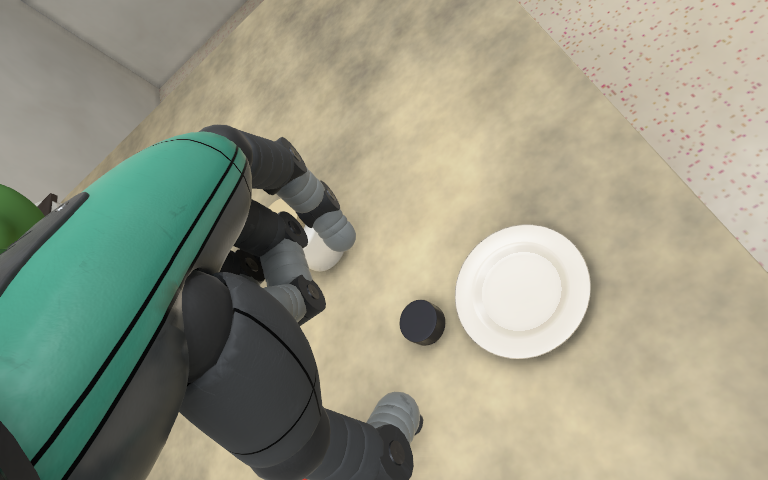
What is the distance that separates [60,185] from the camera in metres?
2.309

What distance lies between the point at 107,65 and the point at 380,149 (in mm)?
3078

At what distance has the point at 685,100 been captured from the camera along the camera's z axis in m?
1.440

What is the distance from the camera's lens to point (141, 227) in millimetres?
92

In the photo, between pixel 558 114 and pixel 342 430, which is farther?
pixel 558 114

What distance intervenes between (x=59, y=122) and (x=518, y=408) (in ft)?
9.144

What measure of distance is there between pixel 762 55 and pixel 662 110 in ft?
0.885

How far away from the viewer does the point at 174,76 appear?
11.256ft

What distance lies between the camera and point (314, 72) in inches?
38.48

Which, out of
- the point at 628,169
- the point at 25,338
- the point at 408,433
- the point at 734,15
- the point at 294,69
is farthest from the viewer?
the point at 734,15

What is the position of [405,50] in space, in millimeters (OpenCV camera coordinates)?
(37, -323, 850)

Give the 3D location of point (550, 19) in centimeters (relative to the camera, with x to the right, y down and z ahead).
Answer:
(60.3, -79.9, 181.0)

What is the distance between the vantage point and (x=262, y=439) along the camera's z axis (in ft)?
0.353

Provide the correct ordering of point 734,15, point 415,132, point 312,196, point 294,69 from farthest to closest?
point 734,15
point 294,69
point 415,132
point 312,196

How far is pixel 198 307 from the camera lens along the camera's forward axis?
0.092 meters

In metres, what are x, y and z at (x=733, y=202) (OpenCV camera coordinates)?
(0.897, -0.096, 1.282)

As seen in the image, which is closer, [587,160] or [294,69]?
[587,160]

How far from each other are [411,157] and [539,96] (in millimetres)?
200

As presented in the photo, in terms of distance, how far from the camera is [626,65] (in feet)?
5.187

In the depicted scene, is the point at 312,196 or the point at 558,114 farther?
the point at 558,114

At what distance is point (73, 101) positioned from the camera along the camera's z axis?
270.6 centimetres

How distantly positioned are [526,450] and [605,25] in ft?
5.245

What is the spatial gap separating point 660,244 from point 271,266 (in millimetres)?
478
